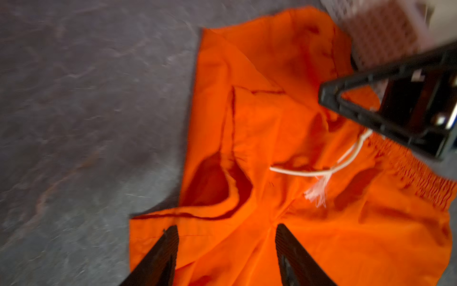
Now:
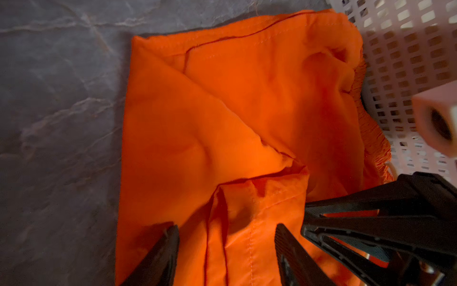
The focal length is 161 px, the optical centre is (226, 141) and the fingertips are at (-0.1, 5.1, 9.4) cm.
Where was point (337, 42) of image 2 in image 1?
[310, 24]
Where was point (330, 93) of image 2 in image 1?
[308, 53]
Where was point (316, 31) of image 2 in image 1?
[296, 19]
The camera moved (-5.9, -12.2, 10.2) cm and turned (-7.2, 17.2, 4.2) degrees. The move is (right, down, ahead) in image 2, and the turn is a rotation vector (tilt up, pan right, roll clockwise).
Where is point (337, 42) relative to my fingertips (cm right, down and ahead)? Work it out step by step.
Same point in image 1: (310, 24)
Lens distortion: small
Corrected for the turn = (310, 24) rotated by (7.2, -17.2, -4.2) degrees = (252, 0)
Parallax in x = 252 - 337 = -85 px
Pixels from centre = 252 - 226 = 26 px
Depth = (focal length * move right - pixels from centre * move ahead) / parallax = (161 * (-5.9) - 26 * 10.2) / (-85) = (-949.9 - 265.2) / (-85) = -1215.1 / (-85) = 14.3 cm
Right of the camera ~ 9.8 cm
Down from the camera ~ -8.2 cm
Offset = (right, down, depth) - fingertips = (9.8, -8.2, 14.3) - (-0.1, 5.1, 9.4) = (9.9, -13.3, 4.9) cm
Between the fingers? no
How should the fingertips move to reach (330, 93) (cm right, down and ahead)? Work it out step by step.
Same point in image 1: (308, 53)
Lens distortion: small
Corrected for the turn = (308, 53) rotated by (7.2, -17.2, -4.2) degrees = (251, 31)
Parallax in x = 251 - 330 = -79 px
Pixels from centre = 251 - 226 = 25 px
Depth = (focal length * move right - pixels from centre * move ahead) / parallax = (161 * (-5.9) - 25 * 10.2) / (-79) = (-949.9 - 255) / (-79) = -1204.9 / (-79) = 15.3 cm
Right of the camera ~ 9.9 cm
Down from the camera ~ -4.3 cm
Offset = (right, down, depth) - fingertips = (9.9, -4.3, 15.3) - (-0.1, 5.1, 9.4) = (10.0, -9.4, 5.9) cm
Between the fingers? no
